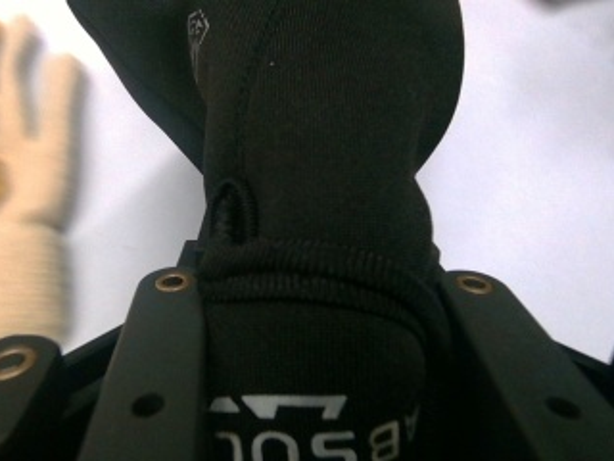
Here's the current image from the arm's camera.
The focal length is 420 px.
distance from camera to the spot at 37,239? A rough figure will do. Reply in plain English. Answer: From the viewpoint of this photo, the spot at 37,239 is 7 inches away.
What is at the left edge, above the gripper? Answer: It is a cream-coloured knitted glove.
How far from the camera would you say the spot at 423,108 is? A rough figure will do. Reply in plain English. Answer: The range from the camera to the spot at 423,108 is 4 inches.
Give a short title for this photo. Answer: Gripper at work over a white surface
Is the distance from the camera to the spot at 47,179 smaller than the distance from the camera to the spot at 70,436? Answer: No
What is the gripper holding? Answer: It is holding a black fabric glove between its jaws.
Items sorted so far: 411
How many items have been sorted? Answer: So far, 411 items have been sorted.
I want the one farther from the camera, the spot at 152,50 or the black glove at 327,145. Reply in plain English. Answer: Of the spot at 152,50 and the black glove at 327,145, the more distant from the viewpoint is the spot at 152,50.
